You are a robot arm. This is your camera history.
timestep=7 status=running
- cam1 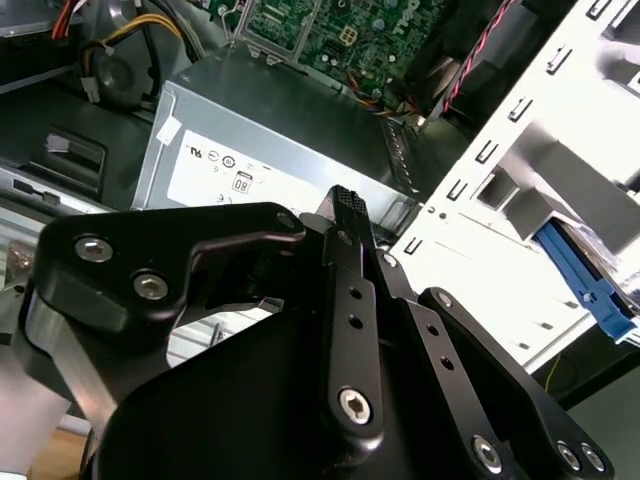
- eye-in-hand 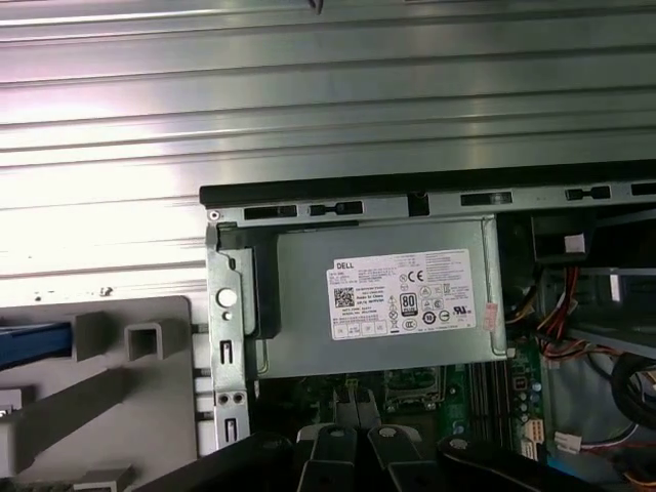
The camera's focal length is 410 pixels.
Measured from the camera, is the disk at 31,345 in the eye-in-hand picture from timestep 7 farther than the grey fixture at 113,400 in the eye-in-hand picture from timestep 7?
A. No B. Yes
A
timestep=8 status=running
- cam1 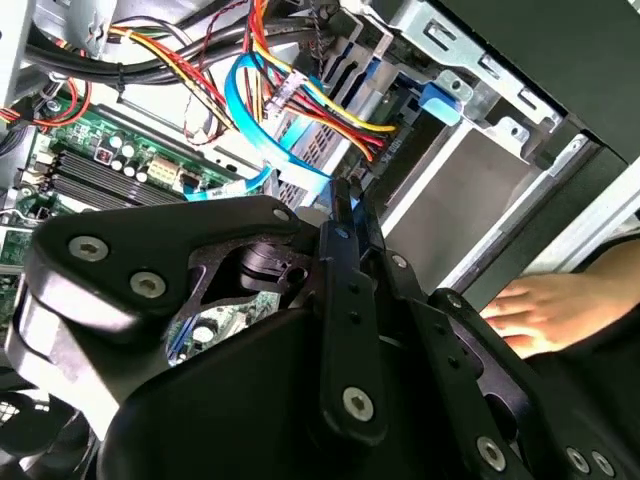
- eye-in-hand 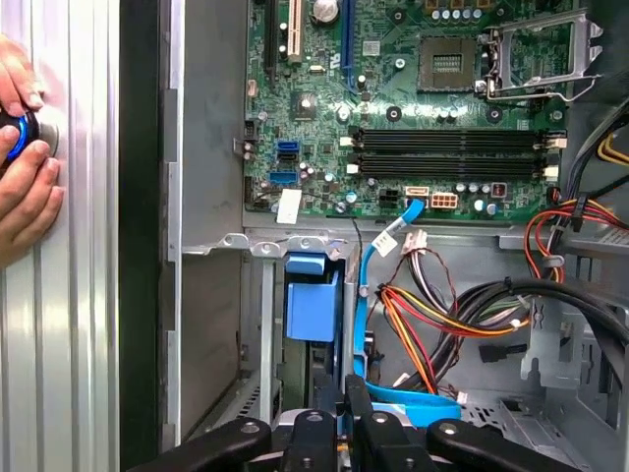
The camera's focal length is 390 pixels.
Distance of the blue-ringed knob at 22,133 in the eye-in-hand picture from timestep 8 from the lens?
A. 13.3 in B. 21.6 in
A
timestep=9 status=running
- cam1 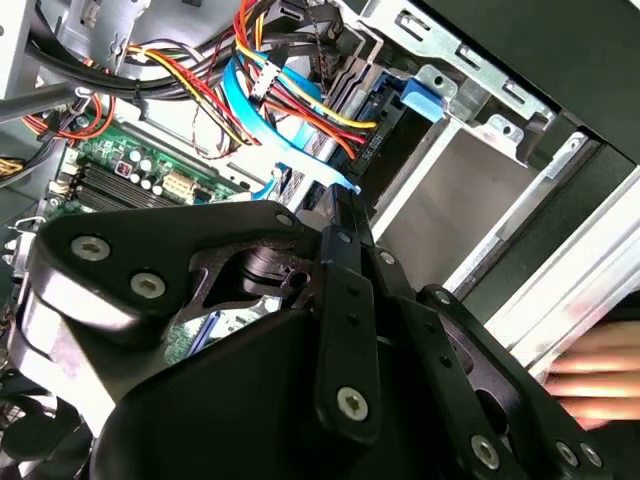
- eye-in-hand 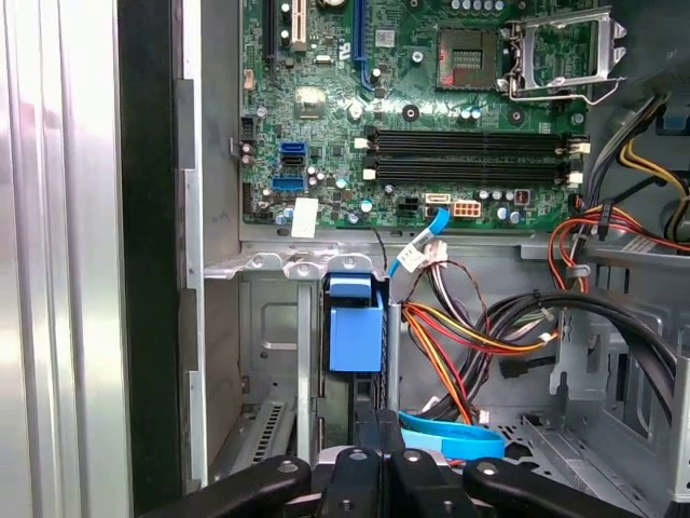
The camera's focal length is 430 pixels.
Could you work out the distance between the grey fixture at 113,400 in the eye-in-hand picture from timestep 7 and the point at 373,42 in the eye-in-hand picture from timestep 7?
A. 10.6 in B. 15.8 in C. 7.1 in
B
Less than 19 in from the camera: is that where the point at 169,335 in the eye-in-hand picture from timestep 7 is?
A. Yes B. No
A
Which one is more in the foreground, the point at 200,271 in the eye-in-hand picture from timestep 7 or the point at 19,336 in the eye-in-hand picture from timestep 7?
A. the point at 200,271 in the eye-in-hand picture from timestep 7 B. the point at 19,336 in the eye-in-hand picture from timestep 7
B
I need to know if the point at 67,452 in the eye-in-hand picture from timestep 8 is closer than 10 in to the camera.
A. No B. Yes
A
